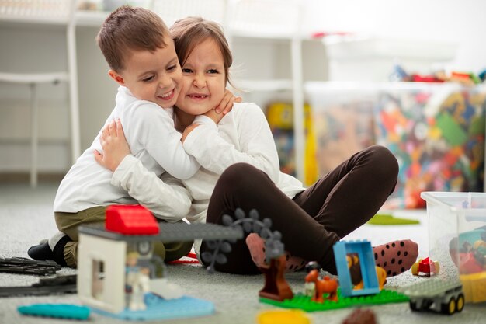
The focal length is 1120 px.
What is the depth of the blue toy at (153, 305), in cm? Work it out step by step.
Endpoints: (91, 307), (214, 307)
True span ~ 17.0 cm
Span in the image = 214 - 91 = 123 px
Distance from the camera = focal length * true span / span in the image = 1120 * 17.0 / 123 = 154.8 cm
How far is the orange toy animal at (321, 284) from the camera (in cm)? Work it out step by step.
Endpoints: (305, 282), (337, 282)
True span ~ 4.7 cm
Span in the image = 337 - 305 = 32 px
Distance from the camera = focal length * true span / span in the image = 1120 * 4.7 / 32 = 164.5 cm
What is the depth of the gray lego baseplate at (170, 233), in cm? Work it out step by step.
Endpoints: (80, 233), (240, 229)
True span ~ 22.0 cm
Span in the image = sqrt((240 - 80)**2 + (233 - 229)**2) = 160 px
Distance from the camera = focal length * true span / span in the image = 1120 * 22.0 / 160 = 154.0 cm
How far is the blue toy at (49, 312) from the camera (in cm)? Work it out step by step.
Endpoints: (17, 307), (90, 313)
True span ~ 10.1 cm
Span in the image = sqrt((90 - 17)**2 + (313 - 307)**2) = 73 px
Distance from the camera = focal length * true span / span in the image = 1120 * 10.1 / 73 = 155.0 cm
